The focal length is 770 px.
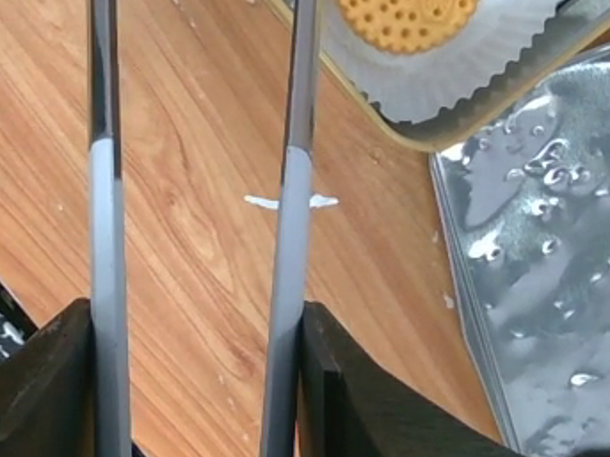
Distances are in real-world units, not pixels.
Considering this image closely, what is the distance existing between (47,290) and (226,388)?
0.08 metres

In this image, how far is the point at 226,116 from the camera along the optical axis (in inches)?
10.71

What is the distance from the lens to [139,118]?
270 mm

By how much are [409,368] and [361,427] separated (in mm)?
226

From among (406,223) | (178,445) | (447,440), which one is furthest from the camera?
(178,445)

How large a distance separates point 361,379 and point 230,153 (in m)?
0.18

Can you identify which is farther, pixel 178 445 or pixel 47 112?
pixel 178 445

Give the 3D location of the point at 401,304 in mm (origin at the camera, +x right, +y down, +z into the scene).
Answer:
(36, 29, 297)

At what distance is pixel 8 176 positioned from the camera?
0.897 feet

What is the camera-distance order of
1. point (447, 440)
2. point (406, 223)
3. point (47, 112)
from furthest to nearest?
point (406, 223)
point (47, 112)
point (447, 440)

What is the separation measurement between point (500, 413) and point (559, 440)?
27 millimetres

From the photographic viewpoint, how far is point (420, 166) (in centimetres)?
28.2

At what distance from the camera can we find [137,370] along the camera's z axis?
29.9 centimetres

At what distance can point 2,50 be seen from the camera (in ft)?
0.85

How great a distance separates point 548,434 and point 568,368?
2.9 cm

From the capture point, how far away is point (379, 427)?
8.5 centimetres

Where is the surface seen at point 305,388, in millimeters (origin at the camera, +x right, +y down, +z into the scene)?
(0, 25, 121)

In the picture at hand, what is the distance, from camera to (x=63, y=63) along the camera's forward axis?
0.26m

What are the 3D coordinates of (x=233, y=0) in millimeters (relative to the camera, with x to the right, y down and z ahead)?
(-25, -78, 260)

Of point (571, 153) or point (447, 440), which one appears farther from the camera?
point (571, 153)

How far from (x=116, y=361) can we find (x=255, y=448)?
7.69 inches

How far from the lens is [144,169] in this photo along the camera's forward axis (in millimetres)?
276
